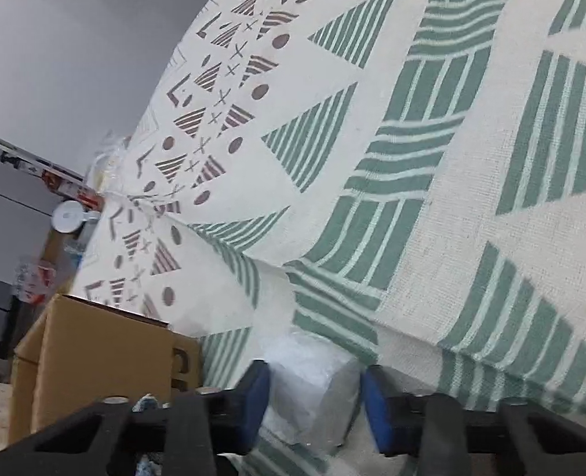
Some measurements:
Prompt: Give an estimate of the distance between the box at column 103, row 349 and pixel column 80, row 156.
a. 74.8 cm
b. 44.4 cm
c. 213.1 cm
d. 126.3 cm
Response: d.

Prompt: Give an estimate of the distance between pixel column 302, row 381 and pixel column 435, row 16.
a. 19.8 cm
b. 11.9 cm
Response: a.

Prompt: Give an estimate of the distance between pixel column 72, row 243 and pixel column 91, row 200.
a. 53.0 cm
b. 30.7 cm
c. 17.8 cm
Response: b.

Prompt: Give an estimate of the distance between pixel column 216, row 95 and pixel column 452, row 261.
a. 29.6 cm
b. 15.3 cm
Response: a.

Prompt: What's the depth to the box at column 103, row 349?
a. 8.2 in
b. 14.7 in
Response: a.

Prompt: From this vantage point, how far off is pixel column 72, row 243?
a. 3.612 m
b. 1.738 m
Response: b.

